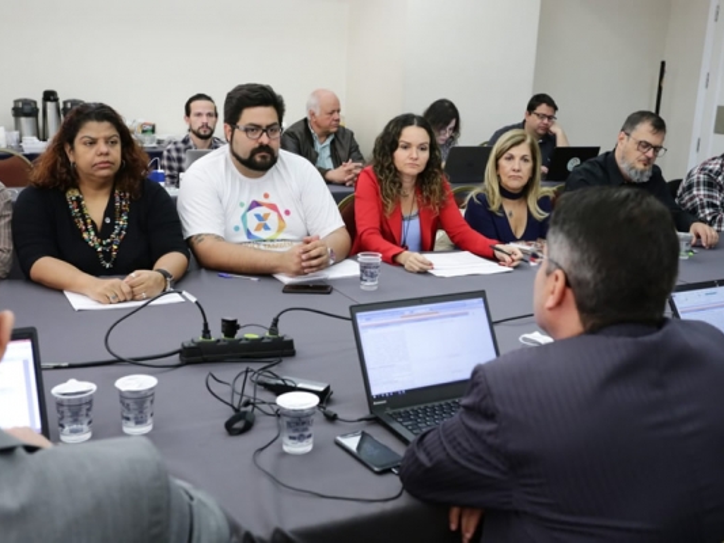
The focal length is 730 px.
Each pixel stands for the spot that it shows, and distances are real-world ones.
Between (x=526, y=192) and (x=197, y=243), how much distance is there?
1.52m

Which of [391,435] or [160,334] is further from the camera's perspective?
[160,334]

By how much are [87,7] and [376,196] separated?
12.7 feet

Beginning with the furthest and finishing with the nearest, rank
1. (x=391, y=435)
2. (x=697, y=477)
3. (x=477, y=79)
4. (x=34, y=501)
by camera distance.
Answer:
(x=477, y=79)
(x=391, y=435)
(x=697, y=477)
(x=34, y=501)

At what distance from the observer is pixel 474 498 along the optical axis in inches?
46.7

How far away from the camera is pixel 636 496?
111 centimetres

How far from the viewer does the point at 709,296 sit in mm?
2055

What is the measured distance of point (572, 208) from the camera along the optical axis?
1.25 meters

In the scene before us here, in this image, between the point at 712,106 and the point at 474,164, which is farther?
the point at 712,106

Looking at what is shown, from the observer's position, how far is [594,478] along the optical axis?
3.61ft

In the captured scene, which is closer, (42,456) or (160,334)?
(42,456)

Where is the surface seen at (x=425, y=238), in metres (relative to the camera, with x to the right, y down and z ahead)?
(0.29, -0.15, 3.31)

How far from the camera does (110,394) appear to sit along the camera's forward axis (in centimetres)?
164

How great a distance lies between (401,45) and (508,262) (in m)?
3.58

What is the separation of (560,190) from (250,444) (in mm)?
3118

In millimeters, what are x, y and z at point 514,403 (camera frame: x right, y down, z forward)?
(234, 204, 1113)

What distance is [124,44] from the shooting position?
19.6 feet

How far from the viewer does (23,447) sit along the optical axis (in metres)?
0.76

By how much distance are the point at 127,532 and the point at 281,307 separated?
1.56 metres

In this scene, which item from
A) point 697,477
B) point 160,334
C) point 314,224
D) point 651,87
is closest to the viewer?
point 697,477

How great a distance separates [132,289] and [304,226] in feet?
3.22

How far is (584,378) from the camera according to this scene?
1124 millimetres

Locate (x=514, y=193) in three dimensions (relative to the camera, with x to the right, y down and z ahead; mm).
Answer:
(700, -359, 3327)
